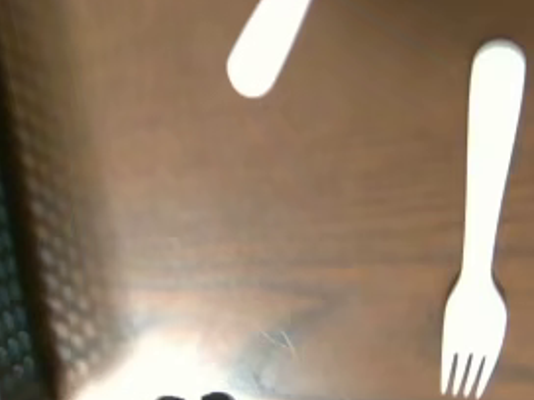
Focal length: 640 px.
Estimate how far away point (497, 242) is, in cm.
28.8
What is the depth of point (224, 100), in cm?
30.1
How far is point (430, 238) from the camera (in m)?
0.29
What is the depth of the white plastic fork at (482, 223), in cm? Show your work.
Physical size ~ 16.2 cm
Edge pixels: (469, 397), (497, 41)
Size in the image = sqrt((497 - 469)**2 + (397 - 41)**2) = 357 px
Depth = focal length * physical size / size in the image = 640 * 16.2 / 357 = 29.0 cm
